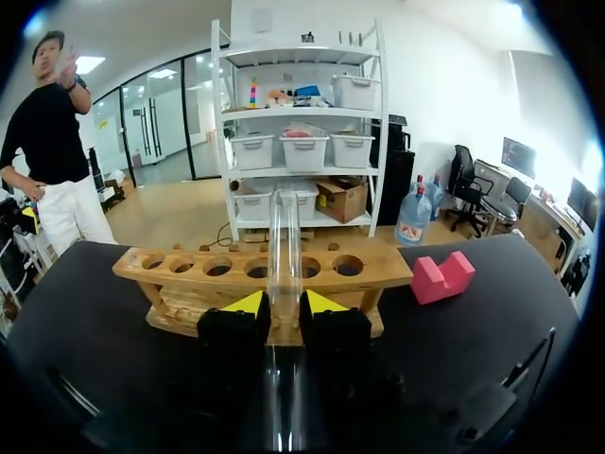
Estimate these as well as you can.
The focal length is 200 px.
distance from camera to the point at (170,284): 0.12 m
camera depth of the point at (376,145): 1.44 m
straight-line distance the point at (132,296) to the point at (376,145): 1.71 m
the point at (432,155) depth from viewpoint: 1.63 m
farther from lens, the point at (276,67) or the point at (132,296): the point at (276,67)
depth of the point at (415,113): 1.45 m
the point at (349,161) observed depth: 1.28 m
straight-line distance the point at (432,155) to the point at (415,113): 0.48 m
